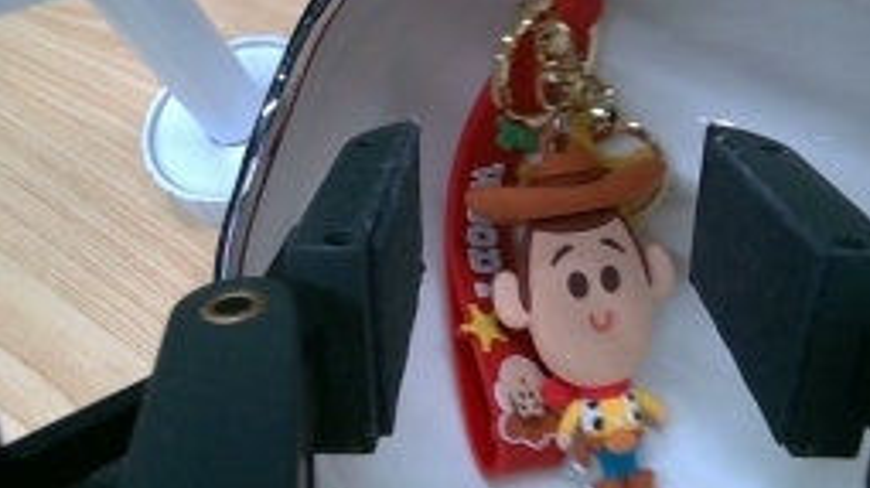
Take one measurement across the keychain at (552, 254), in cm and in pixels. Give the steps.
Real size ~ 4.3 cm
Edges: (453, 261), (661, 247)
Size in pixels = sqrt((661 - 453)**2 + (261 - 247)**2) = 208 px
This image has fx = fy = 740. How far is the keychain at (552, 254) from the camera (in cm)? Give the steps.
Distance from the camera = focal length * real size / size in pixels = 740 * 4.3 / 208 = 15.3 cm
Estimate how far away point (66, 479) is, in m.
0.065
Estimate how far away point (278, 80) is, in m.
0.115
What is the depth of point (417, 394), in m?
0.142
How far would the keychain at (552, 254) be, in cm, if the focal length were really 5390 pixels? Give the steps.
Distance from the camera = focal length * real size / size in pixels = 5390 * 4.3 / 208 = 111.4 cm
